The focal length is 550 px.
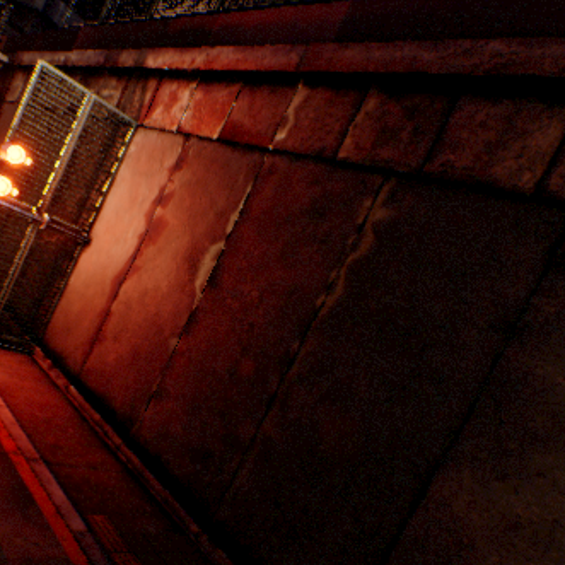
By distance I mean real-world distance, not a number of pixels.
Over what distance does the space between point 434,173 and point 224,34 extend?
217 inches

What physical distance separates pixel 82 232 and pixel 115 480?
5268 millimetres

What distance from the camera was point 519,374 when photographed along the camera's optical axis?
5073 millimetres

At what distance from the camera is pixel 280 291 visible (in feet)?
22.9

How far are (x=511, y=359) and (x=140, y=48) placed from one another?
395 inches

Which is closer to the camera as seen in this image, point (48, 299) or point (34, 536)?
point (34, 536)

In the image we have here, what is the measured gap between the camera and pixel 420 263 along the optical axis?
5.98 m

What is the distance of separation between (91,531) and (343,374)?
10.4ft

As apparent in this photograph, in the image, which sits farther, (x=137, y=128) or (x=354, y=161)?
(x=137, y=128)

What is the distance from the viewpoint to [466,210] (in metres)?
5.88

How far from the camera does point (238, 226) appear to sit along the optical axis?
785 centimetres

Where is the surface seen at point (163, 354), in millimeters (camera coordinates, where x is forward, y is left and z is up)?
(7959, 1808, -1078)

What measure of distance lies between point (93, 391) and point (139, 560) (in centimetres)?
406

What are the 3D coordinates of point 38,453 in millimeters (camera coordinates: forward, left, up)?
(6292, 3048, -2131)

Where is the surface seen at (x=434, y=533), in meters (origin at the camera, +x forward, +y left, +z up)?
(4.98, -1.32, -2.25)

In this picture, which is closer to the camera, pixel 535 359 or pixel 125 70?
pixel 535 359

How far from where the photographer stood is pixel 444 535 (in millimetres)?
4933

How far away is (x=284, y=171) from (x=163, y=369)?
3291 millimetres

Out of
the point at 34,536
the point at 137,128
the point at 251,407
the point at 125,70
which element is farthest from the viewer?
the point at 125,70

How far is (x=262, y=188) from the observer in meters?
7.79

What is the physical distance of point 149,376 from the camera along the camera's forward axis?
26.2 ft

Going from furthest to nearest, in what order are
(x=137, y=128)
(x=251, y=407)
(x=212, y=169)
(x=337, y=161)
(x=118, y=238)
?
1. (x=137, y=128)
2. (x=118, y=238)
3. (x=212, y=169)
4. (x=337, y=161)
5. (x=251, y=407)

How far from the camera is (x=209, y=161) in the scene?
8.73 metres
